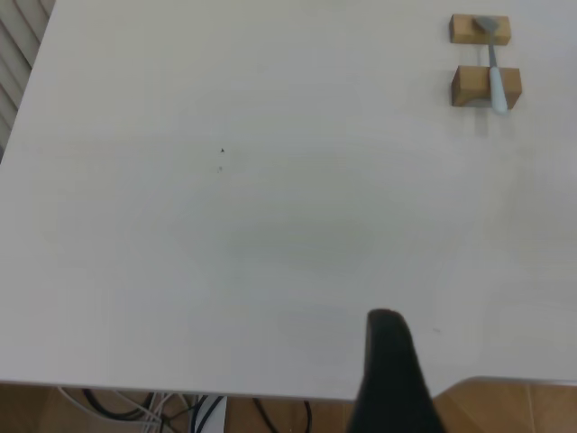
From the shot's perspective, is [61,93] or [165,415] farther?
[165,415]

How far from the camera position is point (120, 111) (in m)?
0.583

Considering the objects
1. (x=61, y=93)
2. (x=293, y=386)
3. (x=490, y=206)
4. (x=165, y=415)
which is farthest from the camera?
(x=165, y=415)

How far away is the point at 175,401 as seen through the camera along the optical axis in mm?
1248

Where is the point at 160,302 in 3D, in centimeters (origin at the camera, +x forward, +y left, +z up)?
(49.2, 11.9, -7.1)

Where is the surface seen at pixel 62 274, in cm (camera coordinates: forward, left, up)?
(50.5, 21.0, -4.7)

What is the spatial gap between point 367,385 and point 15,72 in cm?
72.4

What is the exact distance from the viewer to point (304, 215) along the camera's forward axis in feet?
1.733

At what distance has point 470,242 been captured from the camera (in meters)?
0.514

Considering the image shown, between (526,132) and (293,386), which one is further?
(526,132)

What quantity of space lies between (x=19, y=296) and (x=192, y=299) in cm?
15.4

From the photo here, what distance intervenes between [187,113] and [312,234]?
192 millimetres

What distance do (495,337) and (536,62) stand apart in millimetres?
315

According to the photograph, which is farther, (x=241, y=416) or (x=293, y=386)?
(x=241, y=416)

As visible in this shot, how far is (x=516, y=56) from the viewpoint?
2.000ft

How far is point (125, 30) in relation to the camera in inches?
24.90

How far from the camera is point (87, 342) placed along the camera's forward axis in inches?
18.83

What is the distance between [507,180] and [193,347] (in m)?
0.336

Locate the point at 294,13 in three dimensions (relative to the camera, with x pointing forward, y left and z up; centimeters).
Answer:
(64.1, 0.0, 24.2)

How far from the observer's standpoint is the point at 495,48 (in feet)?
2.017

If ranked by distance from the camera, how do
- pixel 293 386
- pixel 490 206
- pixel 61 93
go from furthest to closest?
pixel 61 93, pixel 490 206, pixel 293 386

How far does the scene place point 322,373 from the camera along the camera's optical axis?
0.465 meters

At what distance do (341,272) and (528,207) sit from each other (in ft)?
0.627
